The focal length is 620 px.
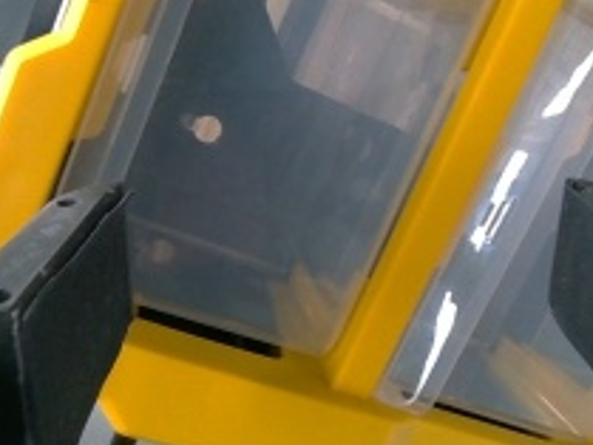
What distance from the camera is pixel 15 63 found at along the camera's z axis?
120mm

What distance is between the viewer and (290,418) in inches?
6.20

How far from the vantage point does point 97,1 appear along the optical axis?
120mm

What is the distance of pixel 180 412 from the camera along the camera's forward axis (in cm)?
15.0

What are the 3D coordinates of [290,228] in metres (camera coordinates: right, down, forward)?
(-0.001, 0.001, 0.156)

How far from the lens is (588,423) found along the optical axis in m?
0.195

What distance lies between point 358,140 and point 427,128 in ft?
0.059

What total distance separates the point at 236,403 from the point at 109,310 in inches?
2.76

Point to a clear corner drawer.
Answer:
[302, 100]

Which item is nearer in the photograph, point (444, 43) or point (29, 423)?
point (29, 423)

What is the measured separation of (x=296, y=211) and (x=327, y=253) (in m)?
0.014

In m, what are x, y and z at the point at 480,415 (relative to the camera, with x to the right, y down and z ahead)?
(0.054, 0.057, 0.186)

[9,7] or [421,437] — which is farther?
[9,7]

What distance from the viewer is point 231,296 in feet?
0.518

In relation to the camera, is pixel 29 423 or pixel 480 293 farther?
pixel 480 293

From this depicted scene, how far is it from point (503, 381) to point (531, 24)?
102mm

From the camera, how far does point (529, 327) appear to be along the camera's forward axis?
0.182 m

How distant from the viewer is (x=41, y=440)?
0.069 meters
